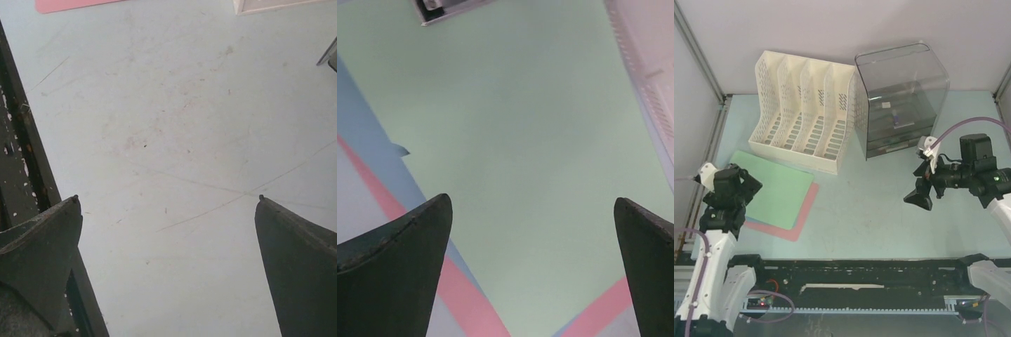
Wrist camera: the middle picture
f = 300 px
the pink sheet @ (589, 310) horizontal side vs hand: Right.
